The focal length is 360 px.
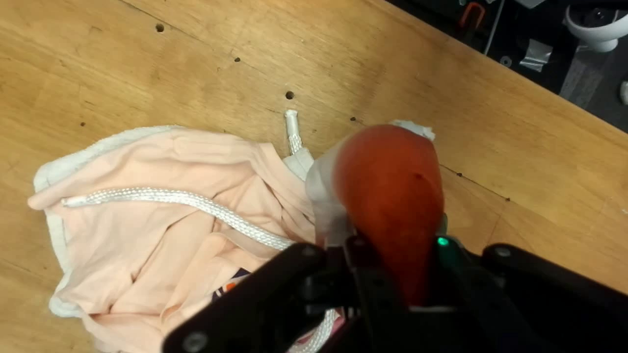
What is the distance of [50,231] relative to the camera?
380 mm

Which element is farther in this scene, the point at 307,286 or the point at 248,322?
the point at 307,286

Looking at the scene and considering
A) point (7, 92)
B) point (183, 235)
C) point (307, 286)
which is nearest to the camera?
point (307, 286)

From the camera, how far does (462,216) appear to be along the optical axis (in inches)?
16.92

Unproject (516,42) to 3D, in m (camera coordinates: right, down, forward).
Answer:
(0.332, -0.227, 0.596)

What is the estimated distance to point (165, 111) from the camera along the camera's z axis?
1.304 feet

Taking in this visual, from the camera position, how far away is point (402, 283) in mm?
121

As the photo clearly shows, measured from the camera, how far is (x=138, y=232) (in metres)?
0.35

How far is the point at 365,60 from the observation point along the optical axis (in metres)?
0.42

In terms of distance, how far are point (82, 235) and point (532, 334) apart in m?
0.42

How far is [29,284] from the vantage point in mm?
384

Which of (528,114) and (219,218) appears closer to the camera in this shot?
(219,218)

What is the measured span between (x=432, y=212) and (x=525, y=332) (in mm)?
55

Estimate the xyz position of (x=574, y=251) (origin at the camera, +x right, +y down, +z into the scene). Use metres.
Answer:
(0.319, 0.090, 0.444)

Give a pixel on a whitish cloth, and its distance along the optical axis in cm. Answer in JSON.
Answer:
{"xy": [53, 171], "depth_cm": 36.7}

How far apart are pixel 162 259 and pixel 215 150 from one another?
0.379 ft

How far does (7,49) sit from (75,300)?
27.9cm

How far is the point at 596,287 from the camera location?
0.10 metres
